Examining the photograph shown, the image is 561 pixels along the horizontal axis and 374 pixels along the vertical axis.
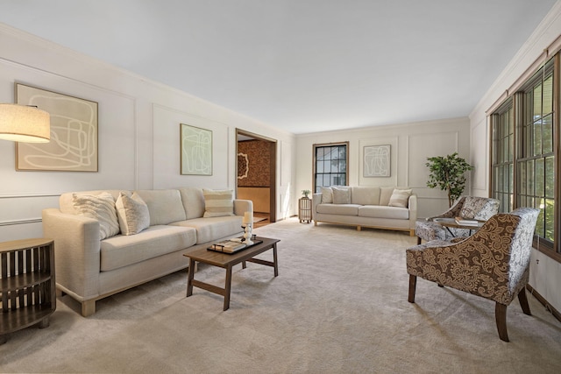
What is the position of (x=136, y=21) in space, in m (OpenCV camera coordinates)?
(-1.23, -1.41, 2.19)

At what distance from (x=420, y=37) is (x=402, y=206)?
147 inches

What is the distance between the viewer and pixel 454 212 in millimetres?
3844

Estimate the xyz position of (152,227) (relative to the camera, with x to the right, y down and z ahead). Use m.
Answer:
(-1.49, 0.47, 2.99)

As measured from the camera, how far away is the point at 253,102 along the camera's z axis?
4.41m

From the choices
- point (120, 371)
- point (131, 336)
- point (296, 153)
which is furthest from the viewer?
point (296, 153)

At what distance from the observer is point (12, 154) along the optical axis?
2.37 metres

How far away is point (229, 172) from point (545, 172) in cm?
429

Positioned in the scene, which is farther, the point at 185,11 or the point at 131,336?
the point at 185,11

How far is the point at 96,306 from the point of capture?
214 centimetres

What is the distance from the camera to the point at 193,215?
373 centimetres

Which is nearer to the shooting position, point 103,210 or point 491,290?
point 491,290

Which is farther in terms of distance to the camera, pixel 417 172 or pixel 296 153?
pixel 296 153

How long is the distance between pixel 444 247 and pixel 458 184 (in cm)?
408

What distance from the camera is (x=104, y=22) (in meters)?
2.20

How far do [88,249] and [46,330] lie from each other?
0.57m

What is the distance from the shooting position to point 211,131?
4531mm

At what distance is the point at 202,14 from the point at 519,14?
2.60 metres

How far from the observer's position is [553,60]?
2.17m

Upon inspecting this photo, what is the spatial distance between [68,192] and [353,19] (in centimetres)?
326

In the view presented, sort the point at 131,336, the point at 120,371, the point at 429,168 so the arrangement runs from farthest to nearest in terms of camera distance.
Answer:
the point at 429,168 > the point at 131,336 > the point at 120,371

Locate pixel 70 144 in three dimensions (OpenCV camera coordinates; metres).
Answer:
(-2.22, -0.45, 2.72)

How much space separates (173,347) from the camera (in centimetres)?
162
